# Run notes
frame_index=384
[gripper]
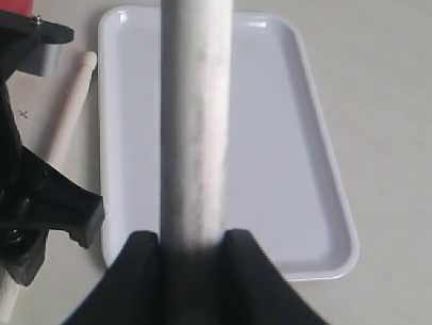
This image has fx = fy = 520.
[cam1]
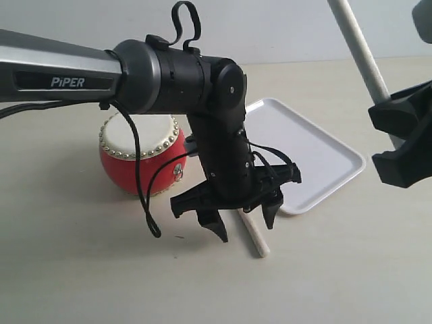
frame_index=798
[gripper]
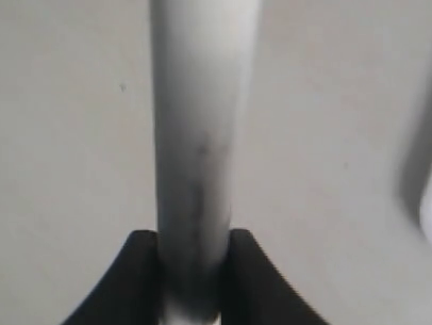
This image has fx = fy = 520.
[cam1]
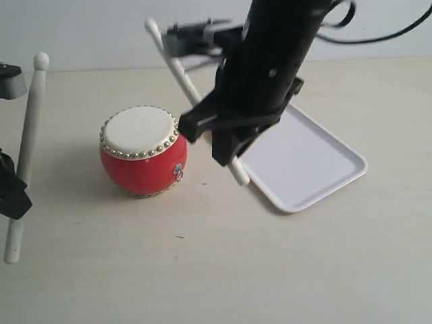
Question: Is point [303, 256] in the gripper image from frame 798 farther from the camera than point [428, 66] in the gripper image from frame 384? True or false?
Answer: False

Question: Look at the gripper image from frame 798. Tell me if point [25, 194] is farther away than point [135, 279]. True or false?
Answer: True

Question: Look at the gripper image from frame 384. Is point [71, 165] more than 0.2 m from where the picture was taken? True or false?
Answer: True

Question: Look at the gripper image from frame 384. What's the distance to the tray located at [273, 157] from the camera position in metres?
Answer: 0.443

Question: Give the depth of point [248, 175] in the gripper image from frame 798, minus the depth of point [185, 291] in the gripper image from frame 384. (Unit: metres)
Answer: 0.190

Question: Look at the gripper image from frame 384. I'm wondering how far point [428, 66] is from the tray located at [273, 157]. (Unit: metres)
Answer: 0.210

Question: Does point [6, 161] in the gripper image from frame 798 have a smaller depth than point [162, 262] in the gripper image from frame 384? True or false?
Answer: False

